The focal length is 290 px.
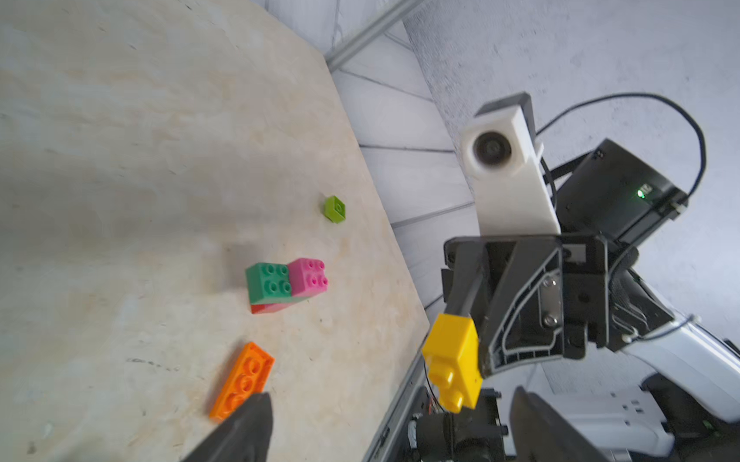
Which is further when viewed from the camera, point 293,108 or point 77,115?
point 293,108

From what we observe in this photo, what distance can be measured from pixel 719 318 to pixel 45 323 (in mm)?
988

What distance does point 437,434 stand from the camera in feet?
1.393

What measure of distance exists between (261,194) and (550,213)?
340 millimetres

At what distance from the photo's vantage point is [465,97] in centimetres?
71.4

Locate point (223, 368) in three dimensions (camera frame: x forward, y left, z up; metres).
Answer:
(0.269, 0.131, -0.116)

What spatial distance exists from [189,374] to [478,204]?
0.839 ft

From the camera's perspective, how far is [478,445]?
389 mm

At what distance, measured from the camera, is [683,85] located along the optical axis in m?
0.538

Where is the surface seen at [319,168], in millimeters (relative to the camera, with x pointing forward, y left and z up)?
(556, 92, 108)

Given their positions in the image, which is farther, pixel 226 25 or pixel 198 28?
pixel 226 25

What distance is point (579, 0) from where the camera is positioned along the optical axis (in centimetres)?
59.5

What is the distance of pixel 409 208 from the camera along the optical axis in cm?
76.2

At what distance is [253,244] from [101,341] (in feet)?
0.532

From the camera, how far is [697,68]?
0.526 meters

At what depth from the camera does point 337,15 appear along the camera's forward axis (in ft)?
2.269

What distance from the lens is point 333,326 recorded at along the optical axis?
0.421 meters

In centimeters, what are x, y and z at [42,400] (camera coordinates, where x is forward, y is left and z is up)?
(17.6, 18.8, -9.1)

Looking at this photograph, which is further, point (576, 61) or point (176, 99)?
point (576, 61)

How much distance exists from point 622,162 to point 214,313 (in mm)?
348

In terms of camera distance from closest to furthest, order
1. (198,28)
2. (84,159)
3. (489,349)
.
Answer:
(489,349) → (84,159) → (198,28)

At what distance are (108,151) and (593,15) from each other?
83.6 cm

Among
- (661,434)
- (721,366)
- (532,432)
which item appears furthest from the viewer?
(661,434)
